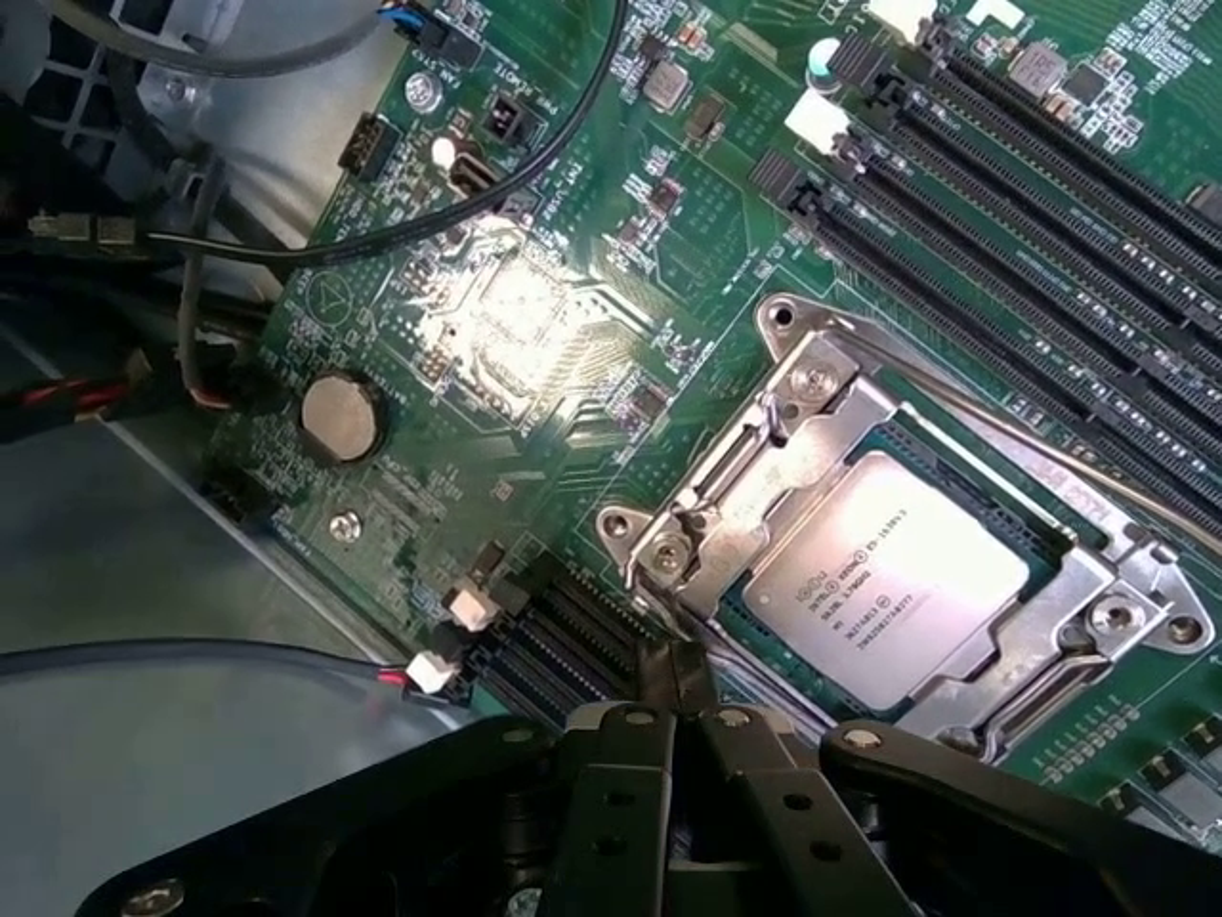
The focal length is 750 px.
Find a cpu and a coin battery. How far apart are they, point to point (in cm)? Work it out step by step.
Cpu: at (888, 575), depth ≈ 14.4 cm
Coin battery: at (344, 417), depth ≈ 17.5 cm
Gap in the image plane ≈ 12.0 cm
Depth gap = 17.5 − 14.4 = 3.1 cm
Distance = √(gap in the image plane² + depth gap²) = √(12.0² + 3.1²) = 12.4 cm
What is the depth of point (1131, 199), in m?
0.12
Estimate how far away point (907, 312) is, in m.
0.14
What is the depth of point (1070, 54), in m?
0.12
